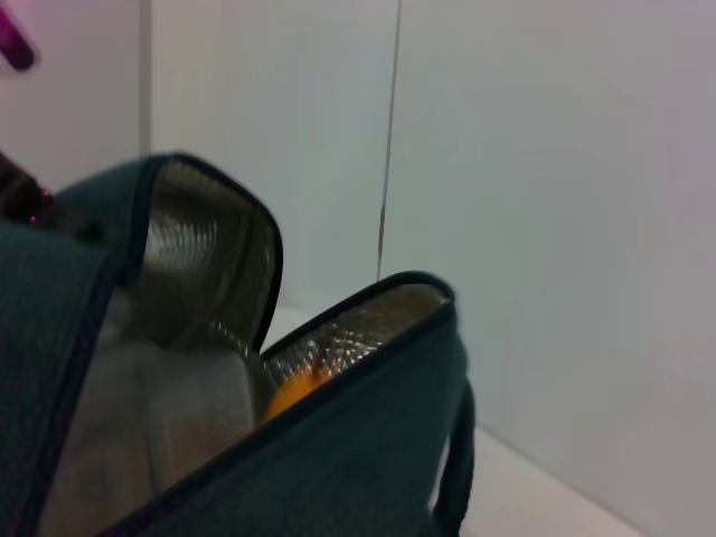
point (599, 490) camera distance (m) = 0.426
viewer distance to point (165, 91) (m) = 1.060
point (593, 413) to point (640, 304) dist (m) = 0.080
point (628, 267) vs point (489, 385) nearer = point (628, 267)
